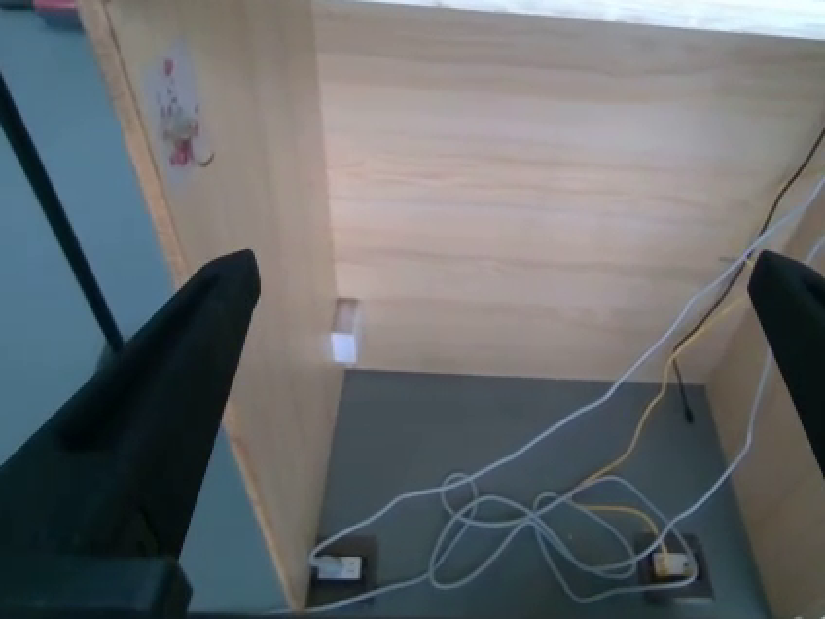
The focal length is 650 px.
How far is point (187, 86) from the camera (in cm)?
41.3
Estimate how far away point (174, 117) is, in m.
0.391
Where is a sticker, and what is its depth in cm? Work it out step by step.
Pixel: (172, 92)
Opposite edges: (162, 57), (188, 177)
Apparent size = √((188 − 162)² + (177 − 57)²) = 123 px
True size ≈ 7.5 cm
Distance from the camera = focal length × true size / apparent size = 650 × 7.5 / 123 = 39.6 cm
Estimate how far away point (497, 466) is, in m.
1.243
